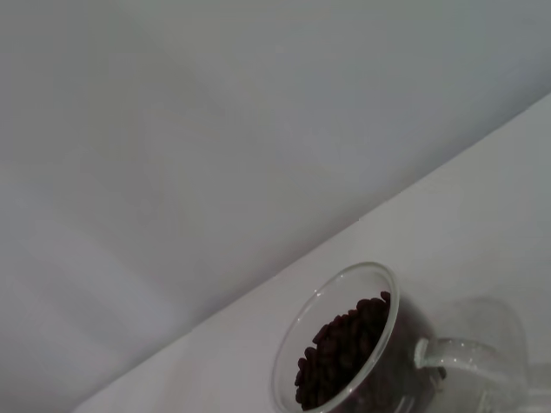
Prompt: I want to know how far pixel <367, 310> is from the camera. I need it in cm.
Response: 26.2

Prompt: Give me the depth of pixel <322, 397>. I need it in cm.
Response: 24.7

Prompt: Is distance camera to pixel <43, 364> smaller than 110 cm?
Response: Yep.

